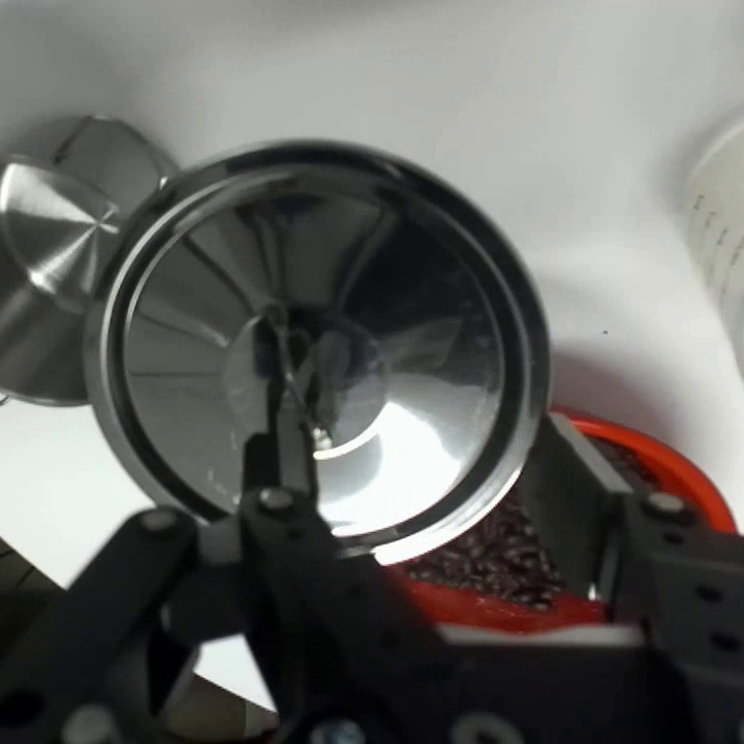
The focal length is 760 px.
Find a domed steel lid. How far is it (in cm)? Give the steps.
Pixel: (306, 234)
Edges: (98, 288), (547, 397)
Apparent size = sqrt((547 - 98)**2 + (397 - 288)**2) = 462 px
Real size ~ 9.5 cm
Distance from the camera = focal length * real size / apparent size = 760 * 9.5 / 462 = 15.6 cm
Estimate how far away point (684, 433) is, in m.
0.33
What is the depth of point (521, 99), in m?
0.27
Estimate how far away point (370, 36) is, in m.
0.26
